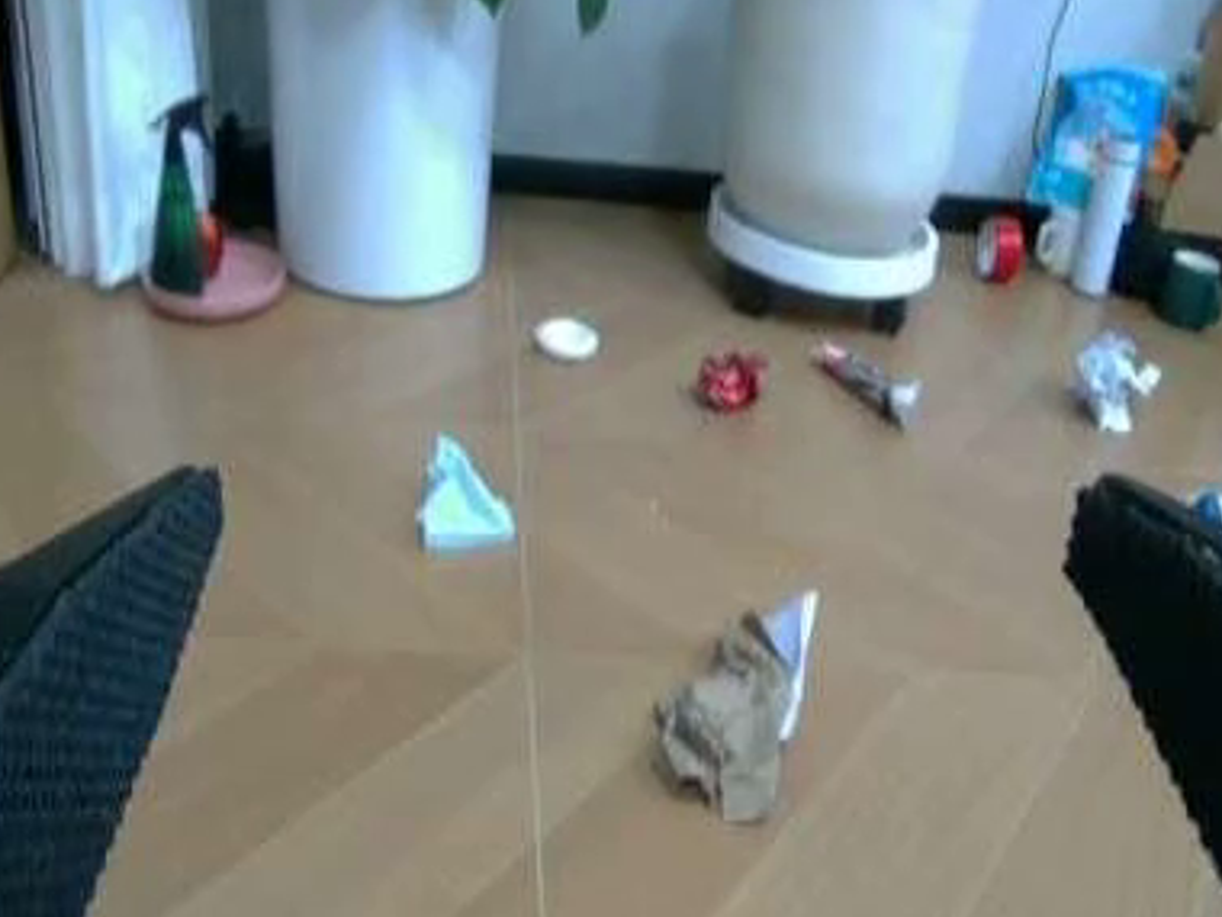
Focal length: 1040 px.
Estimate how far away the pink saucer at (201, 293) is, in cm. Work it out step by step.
True size: about 20.8 cm
Edge pixels: (158, 311), (280, 261)
Apparent size = sqrt((280 - 158)^2 + (311 - 261)^2) = 132 px
Depth = focal length * true size / apparent size = 1040 * 20.8 / 132 = 163.9 cm
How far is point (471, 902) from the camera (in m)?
0.792
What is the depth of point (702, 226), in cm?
205.7
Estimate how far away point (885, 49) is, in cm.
152.2
